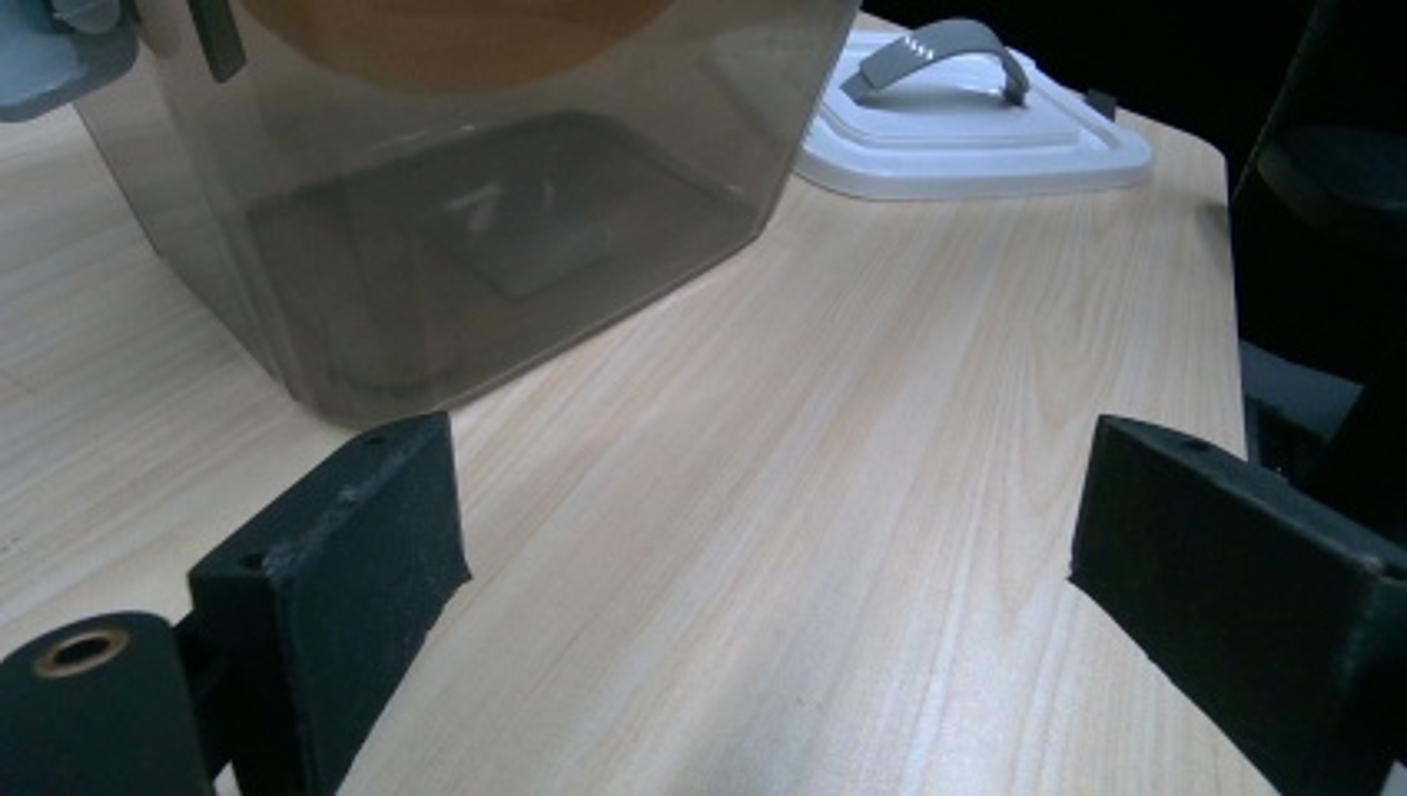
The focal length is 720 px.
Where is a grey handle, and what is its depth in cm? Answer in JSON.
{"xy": [954, 38], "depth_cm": 37.7}
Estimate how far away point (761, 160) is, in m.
0.251
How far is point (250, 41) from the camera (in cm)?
11.2
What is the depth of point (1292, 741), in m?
0.064
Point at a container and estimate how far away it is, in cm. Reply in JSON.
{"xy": [433, 177], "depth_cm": 15.2}
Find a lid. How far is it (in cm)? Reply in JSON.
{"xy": [940, 137], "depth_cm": 35.8}
